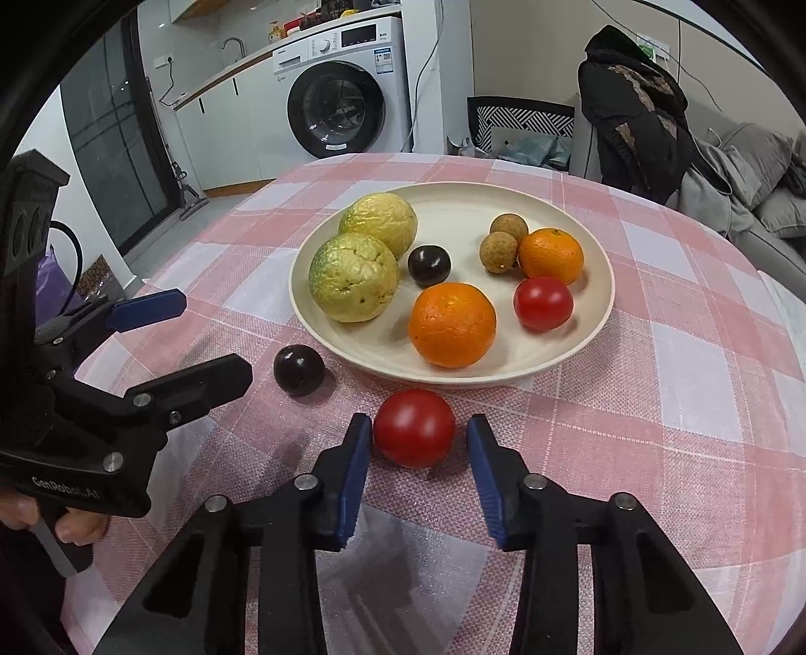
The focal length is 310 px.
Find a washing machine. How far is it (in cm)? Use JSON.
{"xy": [367, 108], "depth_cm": 88.6}
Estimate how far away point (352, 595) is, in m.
0.088
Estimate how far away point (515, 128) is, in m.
1.198
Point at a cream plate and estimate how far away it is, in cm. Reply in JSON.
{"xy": [454, 212], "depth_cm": 23.4}
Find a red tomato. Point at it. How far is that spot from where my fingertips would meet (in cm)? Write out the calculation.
Where the fingertips would meet: at (420, 434), depth ≈ 12.9 cm
Red tomato: at (415, 423), depth ≈ 10.7 cm
Ahead = object depth - fingertip depth = 10.7 - 12.9 = -2.2 cm
Right of the fingertips ≈ -0.2 cm
Down from the fingertips ≈ -1.0 cm
Distance = sqrt(ahead^2 + right^2 + down^2) = sqrt((-2.2)^2 + (-0.2)^2 + (-1.0)^2) = 2.4 cm
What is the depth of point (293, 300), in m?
0.150
